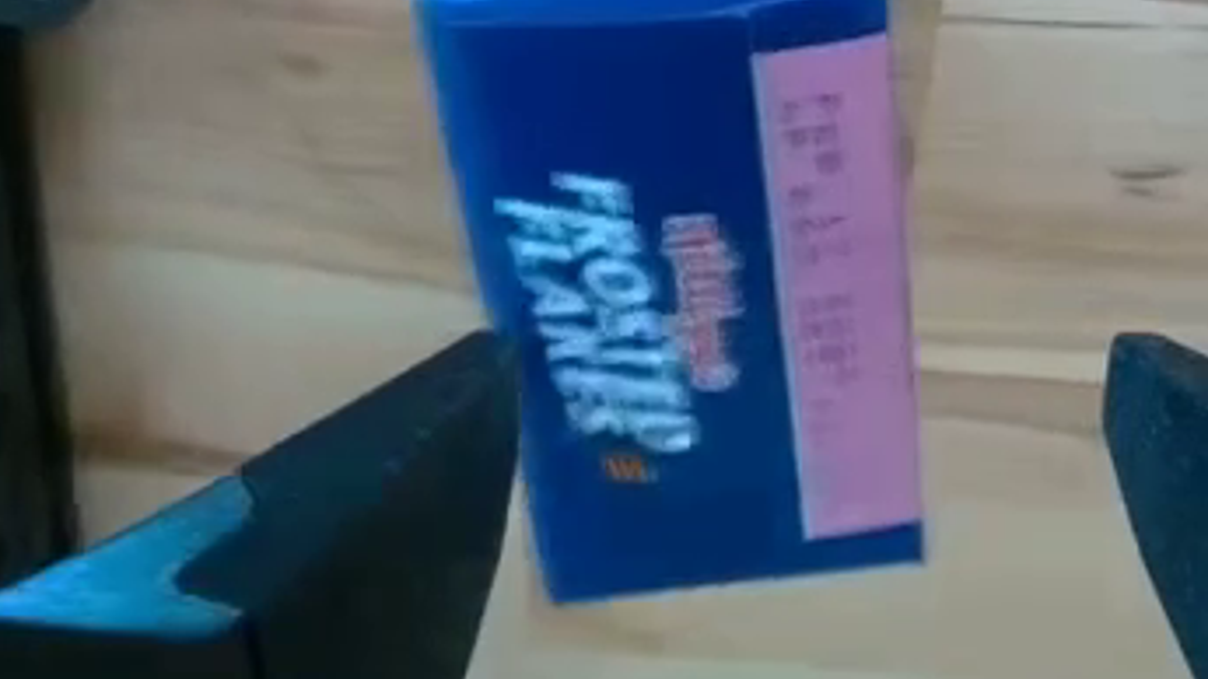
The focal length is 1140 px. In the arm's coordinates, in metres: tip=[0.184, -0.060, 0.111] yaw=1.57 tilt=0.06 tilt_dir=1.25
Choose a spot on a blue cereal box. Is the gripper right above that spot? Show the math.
Blue cereal box: pixel (667, 218)
Where the gripper would land: (829, 385)
Gap right in the picture ≈ -0.015 m
Gap up in the picture ≈ 0.019 m
Picture right, in the arm's axes = (cos(yaw), sin(yaw)) = (cos(1.57), sin(1.57)) = (0.001, 1.000)
Picture up, in the arm's axes = (-sin(yaw), cos(yaw)) = (-1.000, 0.001)
Move = gap right * picture right + gap up * picture up = -0.015 * (0.001, 1.000) + 0.019 * (-1.000, 0.001) = (-0.019, -0.015) m
New position = tip + move = (0.184, -0.060) + (-0.019, -0.015) = (0.165, -0.075) m
Length of the move = sqrt((-0.019)^2 + (-0.015)^2) = 0.024 m
Lined up (within 0.02 m)? 0.024 >= 0.02, so no
